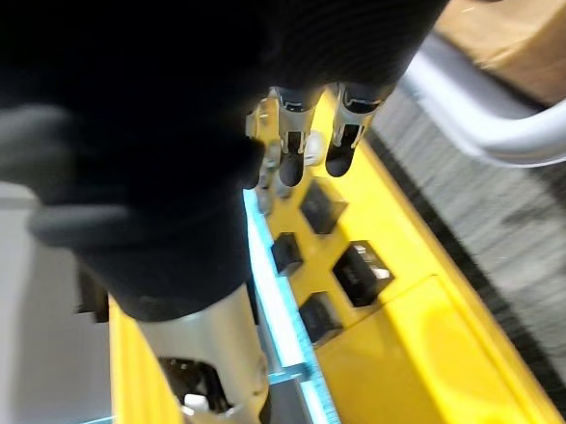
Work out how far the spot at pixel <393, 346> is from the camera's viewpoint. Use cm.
54.9 centimeters.
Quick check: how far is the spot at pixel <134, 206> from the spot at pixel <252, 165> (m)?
About 0.025 meters, straight-line.
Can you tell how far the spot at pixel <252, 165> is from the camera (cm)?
Close to 6.4 centimeters.
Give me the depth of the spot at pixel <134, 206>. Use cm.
Roughly 5.2 centimeters from the viewpoint.
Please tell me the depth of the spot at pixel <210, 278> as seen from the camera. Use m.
Roughly 0.066 meters from the viewpoint.
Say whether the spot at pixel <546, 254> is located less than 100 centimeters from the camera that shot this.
Yes.
